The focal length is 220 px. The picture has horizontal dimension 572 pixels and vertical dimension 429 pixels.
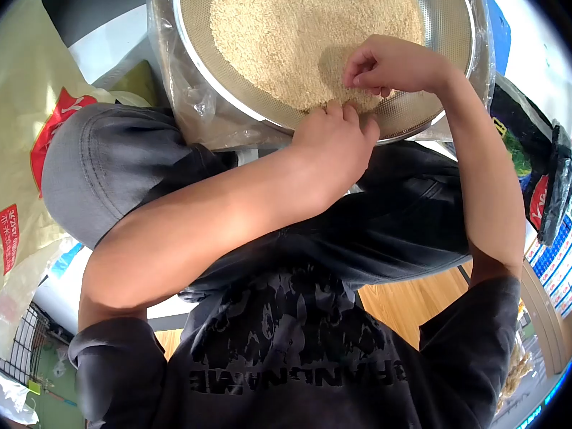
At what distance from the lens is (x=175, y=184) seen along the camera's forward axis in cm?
19.6

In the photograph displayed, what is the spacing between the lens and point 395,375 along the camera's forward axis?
0.443ft

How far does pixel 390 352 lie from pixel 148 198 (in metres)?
0.27

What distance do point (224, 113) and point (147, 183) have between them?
0.16 metres

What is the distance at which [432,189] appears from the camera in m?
0.25

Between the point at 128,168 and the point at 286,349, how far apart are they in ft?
0.75

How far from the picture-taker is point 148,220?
145 millimetres

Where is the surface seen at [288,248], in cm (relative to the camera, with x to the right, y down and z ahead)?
(0.4, 5.4, 34.9)

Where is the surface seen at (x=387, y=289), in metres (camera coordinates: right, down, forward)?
(0.460, 0.333, 0.864)

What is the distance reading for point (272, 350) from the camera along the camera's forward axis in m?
0.19

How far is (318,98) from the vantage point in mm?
273

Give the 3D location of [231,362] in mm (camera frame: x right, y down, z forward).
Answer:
(-45, 131, 156)

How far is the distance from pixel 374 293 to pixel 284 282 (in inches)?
31.18

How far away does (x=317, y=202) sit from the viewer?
0.18 meters

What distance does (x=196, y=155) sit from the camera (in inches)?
8.45

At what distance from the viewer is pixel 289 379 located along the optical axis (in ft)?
0.51
